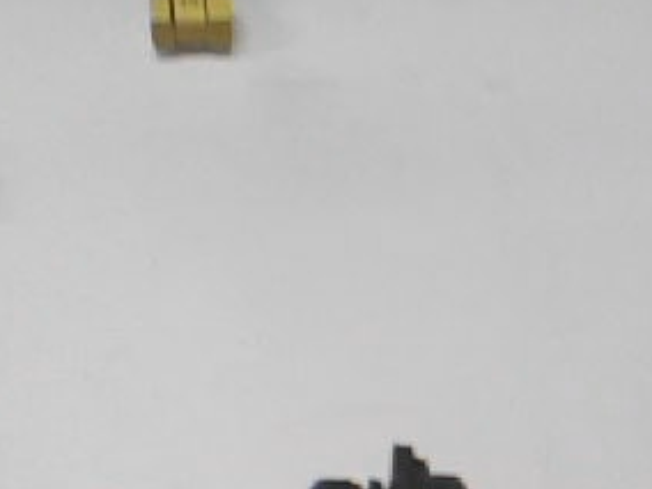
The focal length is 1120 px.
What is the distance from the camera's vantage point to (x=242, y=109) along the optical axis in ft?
1.516

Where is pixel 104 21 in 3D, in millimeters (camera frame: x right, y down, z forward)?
(-93, -93, 485)

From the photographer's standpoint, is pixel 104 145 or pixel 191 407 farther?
pixel 104 145

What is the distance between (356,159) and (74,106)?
11.5 cm

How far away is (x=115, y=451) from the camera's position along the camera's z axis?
0.384 meters

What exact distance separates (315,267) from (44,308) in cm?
9.9

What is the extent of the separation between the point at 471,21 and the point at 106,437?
0.237 metres

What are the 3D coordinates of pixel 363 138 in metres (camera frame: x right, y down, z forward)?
(0.015, -0.042, 0.455)

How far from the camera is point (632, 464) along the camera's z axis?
0.382 m

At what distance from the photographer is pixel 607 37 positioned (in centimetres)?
48.6

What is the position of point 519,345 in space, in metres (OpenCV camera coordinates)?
(0.071, 0.037, 0.406)

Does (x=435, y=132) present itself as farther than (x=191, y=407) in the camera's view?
Yes

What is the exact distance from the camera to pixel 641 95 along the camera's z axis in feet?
1.540

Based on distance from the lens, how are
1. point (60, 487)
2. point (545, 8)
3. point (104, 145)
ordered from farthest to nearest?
1. point (545, 8)
2. point (104, 145)
3. point (60, 487)

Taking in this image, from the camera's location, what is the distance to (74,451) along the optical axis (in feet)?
1.259

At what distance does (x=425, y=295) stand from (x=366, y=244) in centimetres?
3.1

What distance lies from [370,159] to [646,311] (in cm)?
12.3

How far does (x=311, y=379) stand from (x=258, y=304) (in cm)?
3.6

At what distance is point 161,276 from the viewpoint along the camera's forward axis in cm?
42.0

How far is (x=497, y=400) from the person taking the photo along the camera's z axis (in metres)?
0.394

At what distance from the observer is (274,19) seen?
0.489 m

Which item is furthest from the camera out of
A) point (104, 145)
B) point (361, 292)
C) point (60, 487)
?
point (104, 145)
